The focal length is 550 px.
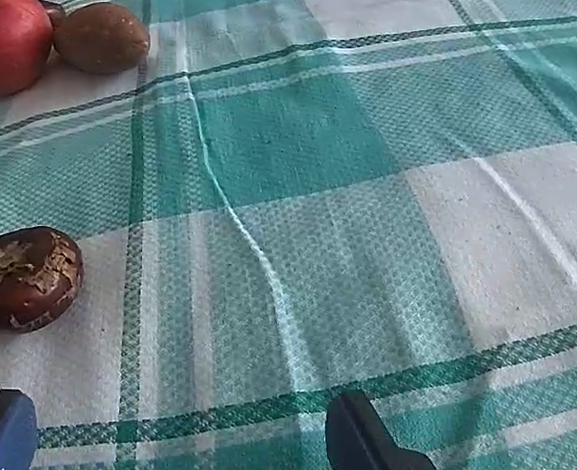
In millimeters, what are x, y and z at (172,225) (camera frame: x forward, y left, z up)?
(187, 40, 3)

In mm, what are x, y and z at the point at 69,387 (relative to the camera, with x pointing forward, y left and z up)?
(146, 63, -45)

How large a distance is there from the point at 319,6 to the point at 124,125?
0.14m

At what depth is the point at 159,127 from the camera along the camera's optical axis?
227mm

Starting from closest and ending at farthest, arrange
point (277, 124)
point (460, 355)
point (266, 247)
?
point (460, 355) → point (266, 247) → point (277, 124)

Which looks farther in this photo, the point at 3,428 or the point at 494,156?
the point at 494,156

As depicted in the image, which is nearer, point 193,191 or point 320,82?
point 193,191

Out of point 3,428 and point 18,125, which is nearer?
point 3,428

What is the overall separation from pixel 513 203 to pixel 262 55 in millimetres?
145

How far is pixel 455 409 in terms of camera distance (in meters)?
0.13

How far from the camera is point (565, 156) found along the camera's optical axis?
7.43 inches

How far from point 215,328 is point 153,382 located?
24mm

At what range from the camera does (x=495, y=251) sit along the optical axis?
163 mm

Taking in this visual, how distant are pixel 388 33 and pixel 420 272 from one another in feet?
0.50

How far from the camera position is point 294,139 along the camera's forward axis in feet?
0.70

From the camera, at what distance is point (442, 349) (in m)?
0.14

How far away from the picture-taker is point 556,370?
13.3 cm

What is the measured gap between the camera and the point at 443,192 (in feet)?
0.60

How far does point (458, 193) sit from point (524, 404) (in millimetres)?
77

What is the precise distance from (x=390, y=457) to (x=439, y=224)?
96 millimetres

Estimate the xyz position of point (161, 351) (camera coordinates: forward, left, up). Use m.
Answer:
(0.152, 0.036, -0.033)

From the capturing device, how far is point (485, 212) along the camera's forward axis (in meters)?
0.17

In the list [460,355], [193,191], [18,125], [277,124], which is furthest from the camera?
[18,125]
